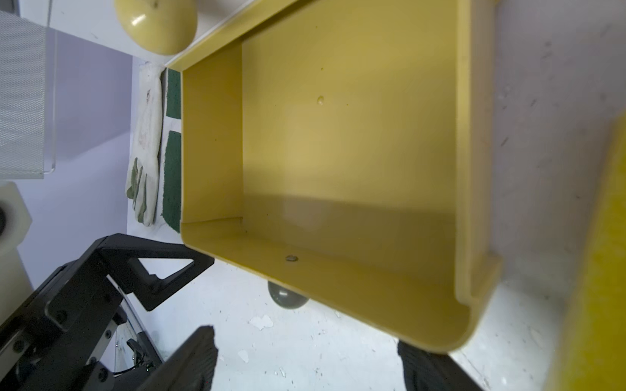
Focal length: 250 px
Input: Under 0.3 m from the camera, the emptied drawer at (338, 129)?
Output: Yes
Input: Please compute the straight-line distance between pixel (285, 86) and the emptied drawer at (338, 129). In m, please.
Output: 0.062 m
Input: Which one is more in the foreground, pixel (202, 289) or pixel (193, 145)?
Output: Pixel (193, 145)
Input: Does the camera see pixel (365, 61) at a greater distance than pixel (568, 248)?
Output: Yes
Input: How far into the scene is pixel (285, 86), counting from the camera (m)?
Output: 0.194 m
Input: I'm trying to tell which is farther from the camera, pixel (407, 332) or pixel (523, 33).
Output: Pixel (523, 33)
